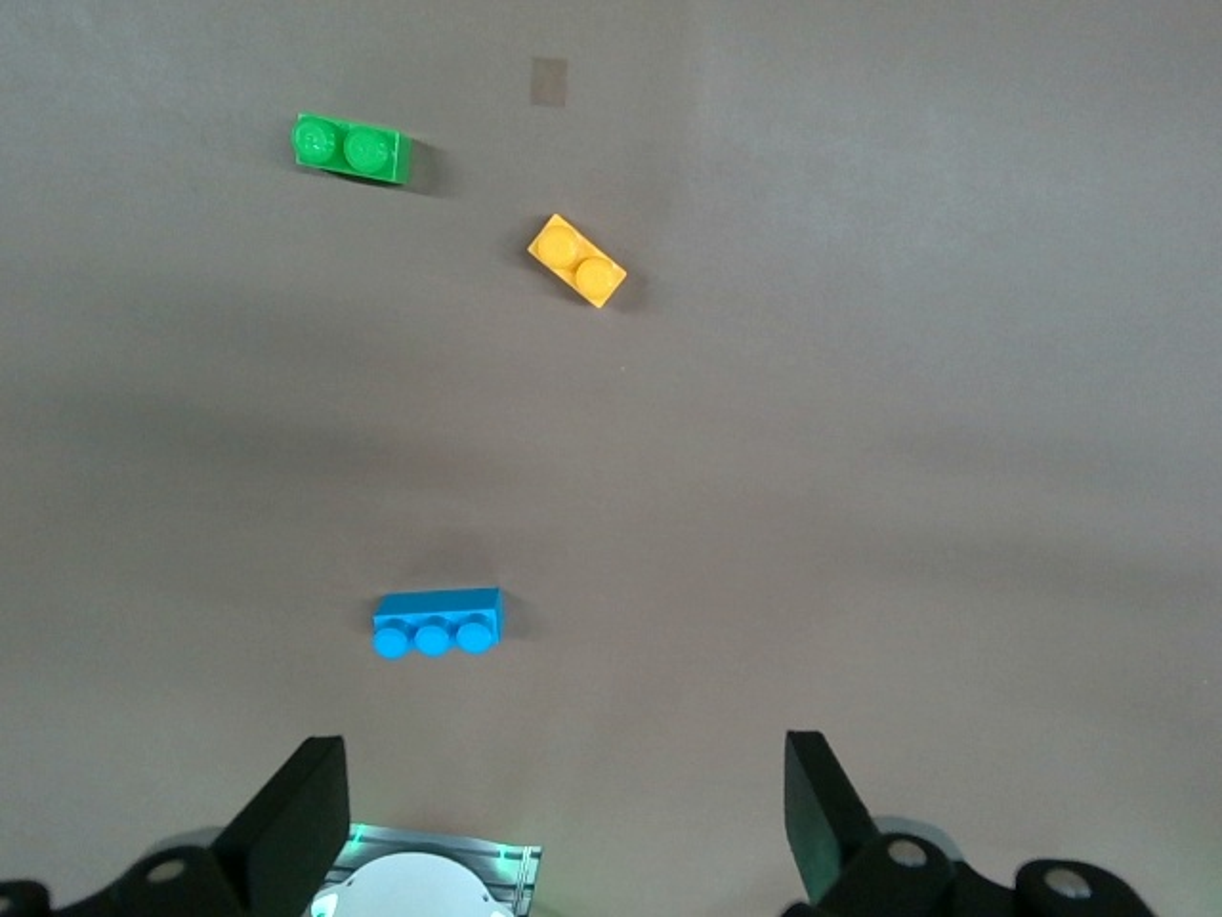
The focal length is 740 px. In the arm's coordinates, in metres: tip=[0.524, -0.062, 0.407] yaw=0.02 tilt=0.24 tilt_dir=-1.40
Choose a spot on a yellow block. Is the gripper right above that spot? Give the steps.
Yellow block: pixel (575, 258)
Spot straight below the gripper: (581, 372)
Error right in the image ≈ 0.000 m
Error up in the image ≈ 0.084 m
Image right, in the arm's axes = (cos(yaw), sin(yaw)) = (cos(0.02), sin(0.02)) = (1.000, 0.020)
Image up, in the arm's axes = (-sin(yaw), cos(yaw)) = (-0.020, 1.000)
Move = error right × image right + error up × image up = 0.000 × (1.000, 0.020) + 0.084 × (-0.020, 1.000) = (-0.002, 0.084) m
New position = tip + move = (0.524, -0.062) + (-0.002, 0.084) = (0.522, 0.022) m
Length of the move = √((-0.002)² + 0.084²) = 0.084 m
Lined up (within 0.02 m)? 0.084 ≥ 0.02, so no
